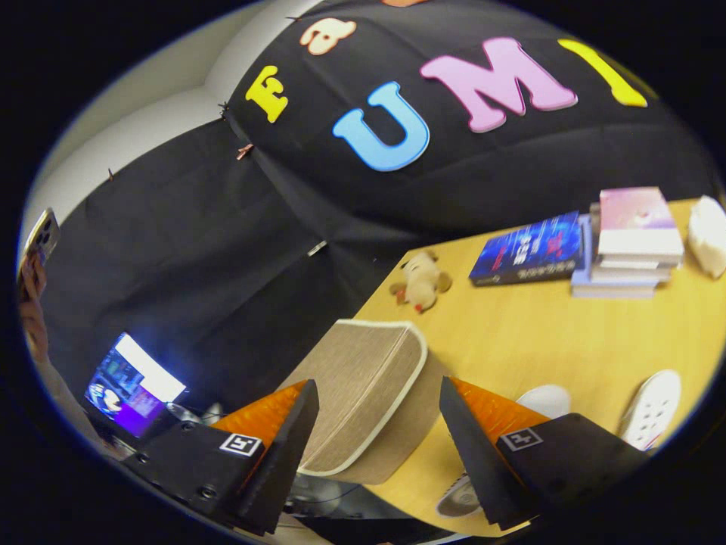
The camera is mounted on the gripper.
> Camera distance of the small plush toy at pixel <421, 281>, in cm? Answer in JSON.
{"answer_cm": 65.4}
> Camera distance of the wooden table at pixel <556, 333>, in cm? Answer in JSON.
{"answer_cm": 31.5}
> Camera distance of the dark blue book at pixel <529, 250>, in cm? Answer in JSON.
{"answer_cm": 45.6}
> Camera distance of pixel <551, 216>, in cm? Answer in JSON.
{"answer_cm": 57.9}
